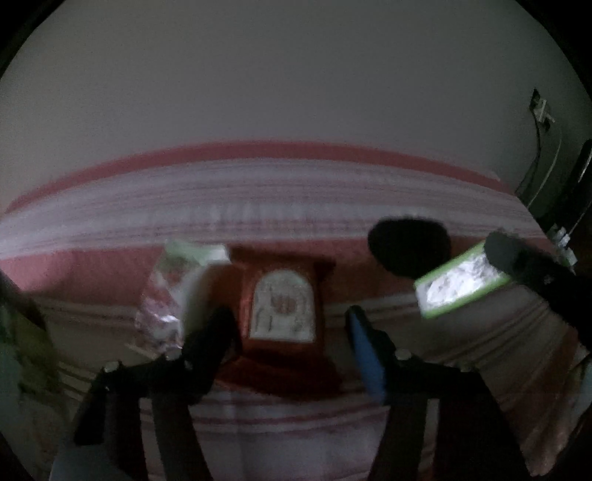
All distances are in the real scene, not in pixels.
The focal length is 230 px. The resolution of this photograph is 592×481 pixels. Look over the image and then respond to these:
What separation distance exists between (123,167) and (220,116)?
14.9 cm

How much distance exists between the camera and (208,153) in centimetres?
24.3

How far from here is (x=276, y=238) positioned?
0.532 feet

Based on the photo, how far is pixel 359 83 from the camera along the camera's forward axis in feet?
0.75

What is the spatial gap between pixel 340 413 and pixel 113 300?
0.511 feet

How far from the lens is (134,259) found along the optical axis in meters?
0.14

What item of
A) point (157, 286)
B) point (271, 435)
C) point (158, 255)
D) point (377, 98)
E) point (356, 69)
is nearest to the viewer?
point (271, 435)

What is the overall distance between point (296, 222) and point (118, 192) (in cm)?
19.9

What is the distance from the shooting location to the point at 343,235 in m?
0.17

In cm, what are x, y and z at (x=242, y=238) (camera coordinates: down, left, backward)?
(-1.2, 3.4, -16.0)

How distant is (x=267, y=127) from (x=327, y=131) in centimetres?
8.4

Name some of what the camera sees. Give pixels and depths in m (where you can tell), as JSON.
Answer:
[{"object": "clear crinkled packet", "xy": [174, 292]}, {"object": "wall socket", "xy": [542, 111]}, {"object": "red packet", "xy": [282, 307], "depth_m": 0.111}, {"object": "green-edged flat packet", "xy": [458, 285]}]

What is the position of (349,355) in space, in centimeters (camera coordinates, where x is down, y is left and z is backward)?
(5.6, -3.3, -11.5)

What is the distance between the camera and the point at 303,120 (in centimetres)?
27.2

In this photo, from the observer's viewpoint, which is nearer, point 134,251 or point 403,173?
point 134,251

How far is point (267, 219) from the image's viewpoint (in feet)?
0.57

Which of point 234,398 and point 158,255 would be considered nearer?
point 234,398

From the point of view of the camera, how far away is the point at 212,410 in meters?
0.09
